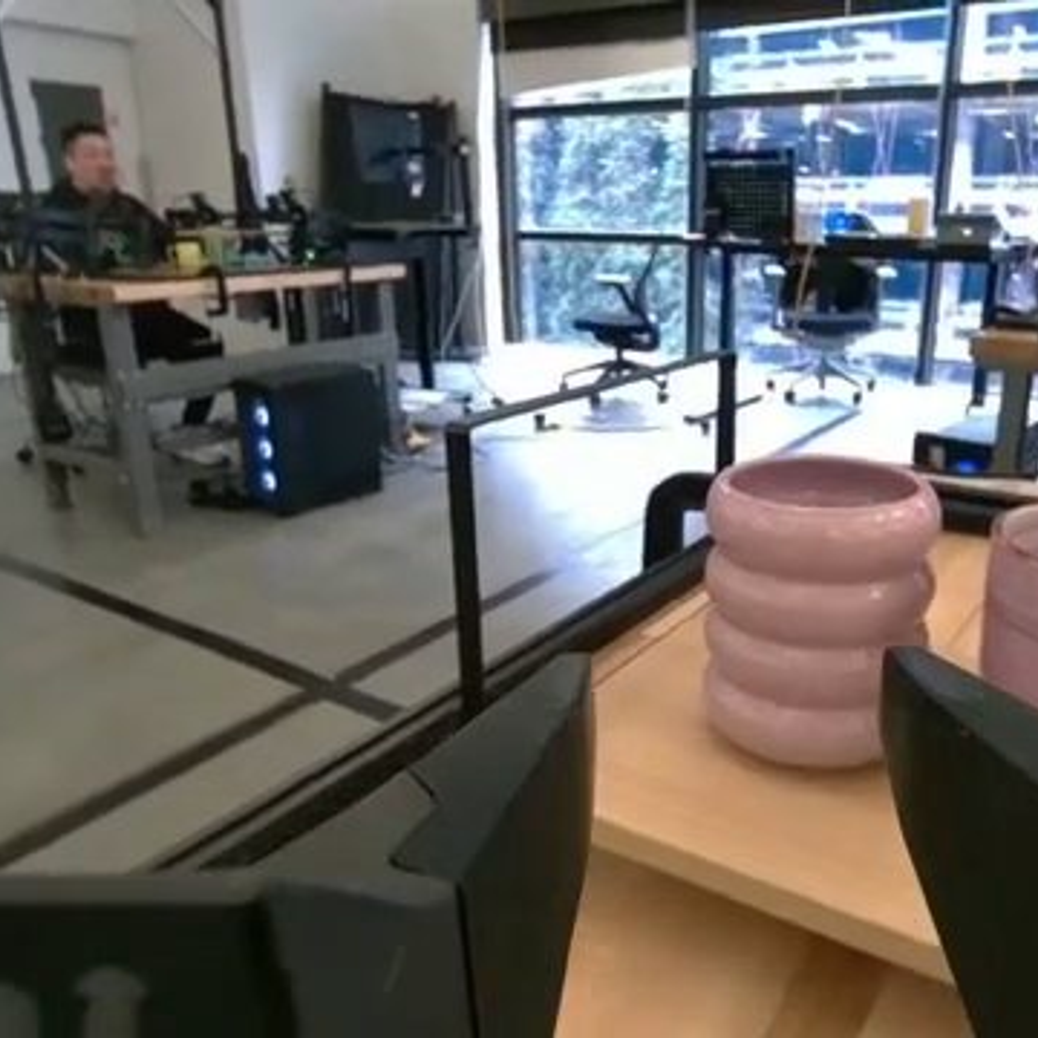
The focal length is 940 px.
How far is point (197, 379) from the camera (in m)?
2.824
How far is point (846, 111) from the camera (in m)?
4.003
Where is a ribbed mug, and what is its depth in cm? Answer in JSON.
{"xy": [826, 609], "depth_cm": 33.0}
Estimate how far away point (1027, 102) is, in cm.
373.0
